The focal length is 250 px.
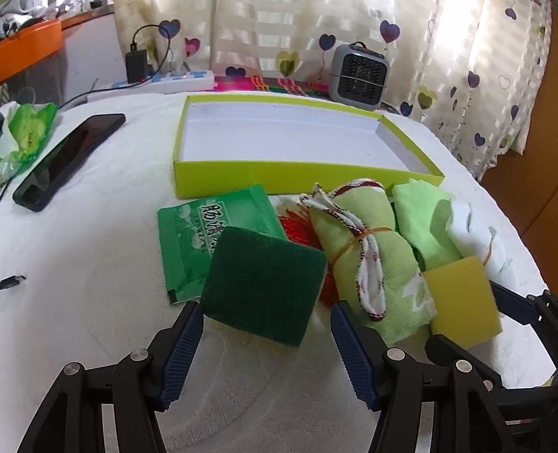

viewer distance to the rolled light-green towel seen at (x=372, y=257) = 12.7 cm.
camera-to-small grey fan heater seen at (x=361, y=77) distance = 40.8 cm.
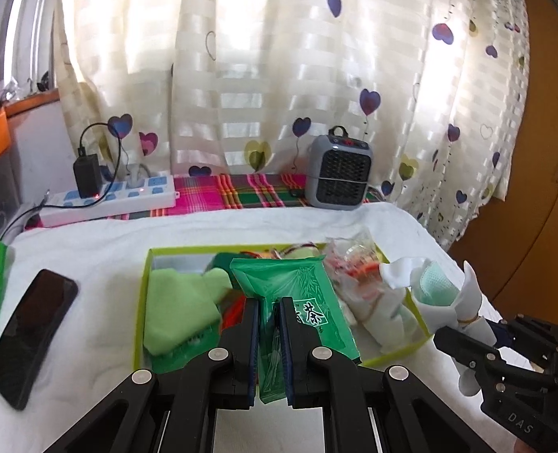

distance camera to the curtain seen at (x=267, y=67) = 39.7 cm.
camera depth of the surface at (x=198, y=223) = 34.3 cm.
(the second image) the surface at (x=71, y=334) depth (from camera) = 15.9 cm.
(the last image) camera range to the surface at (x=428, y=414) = 4.4 cm.
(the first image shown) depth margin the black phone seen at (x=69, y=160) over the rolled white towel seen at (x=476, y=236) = 3.7 cm.
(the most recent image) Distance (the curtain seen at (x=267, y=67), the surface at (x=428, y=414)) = 49.9 cm.
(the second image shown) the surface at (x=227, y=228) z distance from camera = 34.1 cm.
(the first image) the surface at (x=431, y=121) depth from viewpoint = 65.2 cm.
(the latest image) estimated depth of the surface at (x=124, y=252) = 26.3 cm.
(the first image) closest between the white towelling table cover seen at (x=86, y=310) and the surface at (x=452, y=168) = The white towelling table cover seen at (x=86, y=310).
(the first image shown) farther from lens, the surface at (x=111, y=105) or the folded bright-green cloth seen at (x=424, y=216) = The surface at (x=111, y=105).
